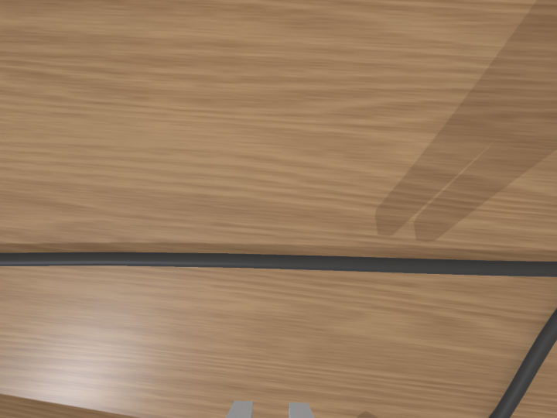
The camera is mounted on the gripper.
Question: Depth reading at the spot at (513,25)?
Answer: ~6.2 inches

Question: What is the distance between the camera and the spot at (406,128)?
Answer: ~6.7 inches

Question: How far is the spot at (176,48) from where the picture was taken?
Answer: ~6.8 inches

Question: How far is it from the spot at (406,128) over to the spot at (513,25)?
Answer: ~2.2 inches

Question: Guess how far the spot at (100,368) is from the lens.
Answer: ~8.4 inches

